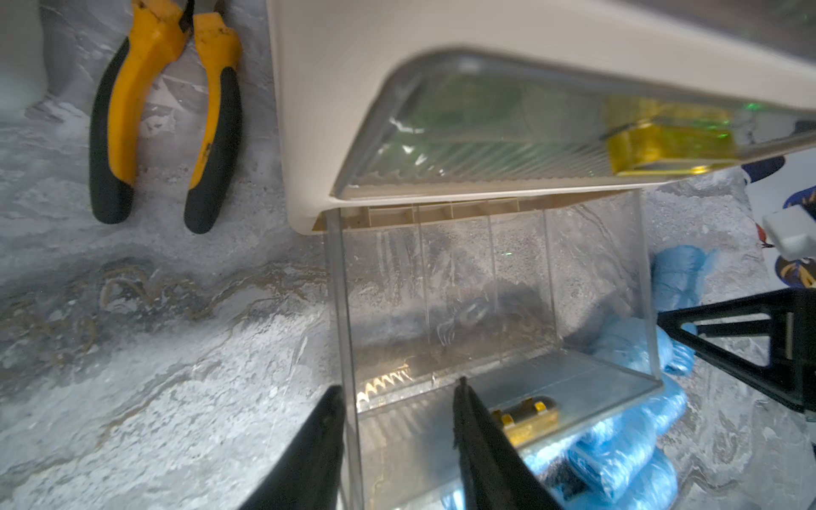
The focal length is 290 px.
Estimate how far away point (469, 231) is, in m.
0.213
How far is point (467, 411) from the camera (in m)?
0.087
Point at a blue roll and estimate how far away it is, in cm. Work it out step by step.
Location: (607, 466)
Opposite edges: (585, 482), (652, 419)
Apparent size = √((652 − 585)² + (482 − 419)²) = 92 px
Actual size ≈ 6.7 cm
Depth = focal length × actual size ÷ apparent size = 290 × 6.7 ÷ 92 = 21.1 cm
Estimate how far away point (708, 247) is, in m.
0.336
